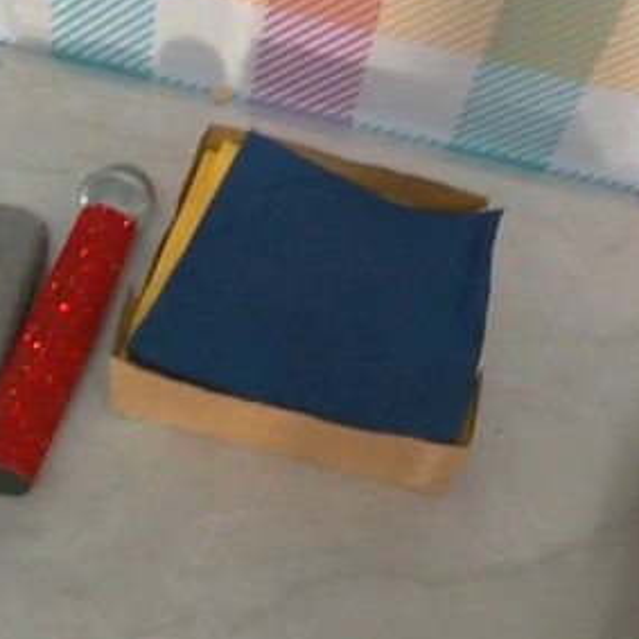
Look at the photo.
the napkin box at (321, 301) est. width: 8 inches
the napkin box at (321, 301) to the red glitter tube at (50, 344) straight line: 7 inches
